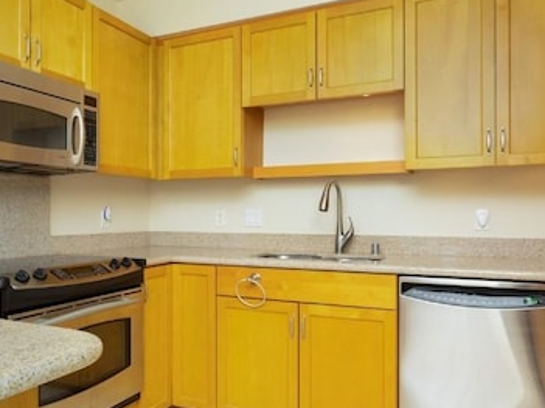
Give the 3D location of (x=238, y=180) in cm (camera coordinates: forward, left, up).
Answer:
(310, 23, 15)

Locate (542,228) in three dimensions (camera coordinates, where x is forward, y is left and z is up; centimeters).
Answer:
(241, -134, -13)

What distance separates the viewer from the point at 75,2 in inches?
92.0

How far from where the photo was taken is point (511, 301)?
6.43ft

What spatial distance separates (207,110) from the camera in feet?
9.31

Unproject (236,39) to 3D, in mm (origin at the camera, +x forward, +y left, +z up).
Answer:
(2774, 215, 960)

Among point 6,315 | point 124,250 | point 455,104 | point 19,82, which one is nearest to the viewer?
point 6,315

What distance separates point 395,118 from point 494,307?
3.91 ft

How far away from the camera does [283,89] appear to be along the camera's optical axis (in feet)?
8.74

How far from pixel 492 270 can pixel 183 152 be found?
1.81 metres

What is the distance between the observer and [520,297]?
6.48 feet

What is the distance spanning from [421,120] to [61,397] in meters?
2.07

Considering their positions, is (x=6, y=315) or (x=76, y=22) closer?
(x=6, y=315)

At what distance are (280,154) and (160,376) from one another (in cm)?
148

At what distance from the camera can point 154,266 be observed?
2.44 meters

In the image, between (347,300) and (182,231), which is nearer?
(347,300)

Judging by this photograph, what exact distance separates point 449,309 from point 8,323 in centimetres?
174

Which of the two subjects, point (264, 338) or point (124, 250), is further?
point (124, 250)

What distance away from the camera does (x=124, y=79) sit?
270 centimetres

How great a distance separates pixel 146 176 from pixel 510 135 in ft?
6.46

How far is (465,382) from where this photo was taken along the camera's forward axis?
200 centimetres

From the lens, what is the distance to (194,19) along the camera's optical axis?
2898 millimetres

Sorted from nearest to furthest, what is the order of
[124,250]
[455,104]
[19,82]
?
[19,82] < [455,104] < [124,250]
